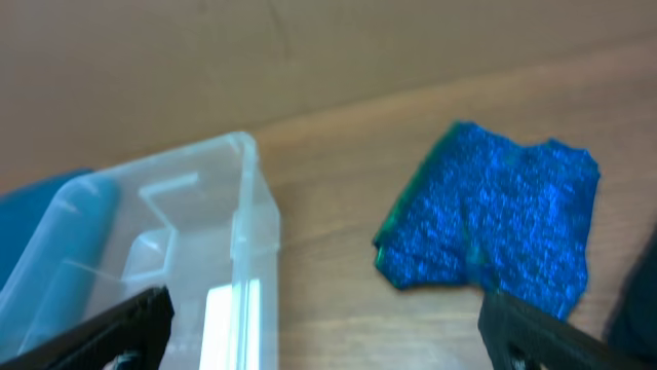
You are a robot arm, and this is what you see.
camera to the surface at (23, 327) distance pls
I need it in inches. 13.6 in
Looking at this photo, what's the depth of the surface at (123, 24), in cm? 49.0 cm
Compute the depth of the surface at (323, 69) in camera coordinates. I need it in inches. 21.9 in
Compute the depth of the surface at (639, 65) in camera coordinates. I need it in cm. 48.0 cm
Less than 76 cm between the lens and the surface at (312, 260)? Yes
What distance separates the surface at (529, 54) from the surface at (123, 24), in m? 0.637 m
